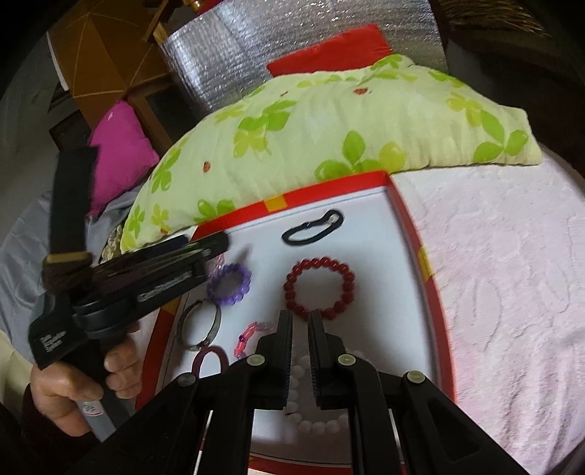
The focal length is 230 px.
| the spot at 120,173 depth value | 54.0cm |
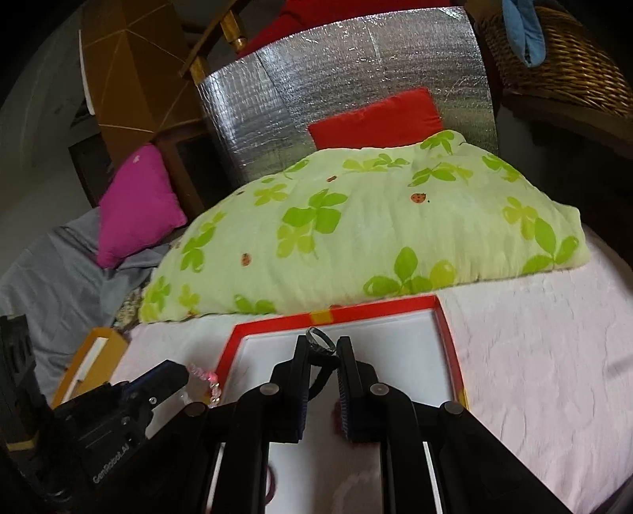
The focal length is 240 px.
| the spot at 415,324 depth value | 25.5cm |
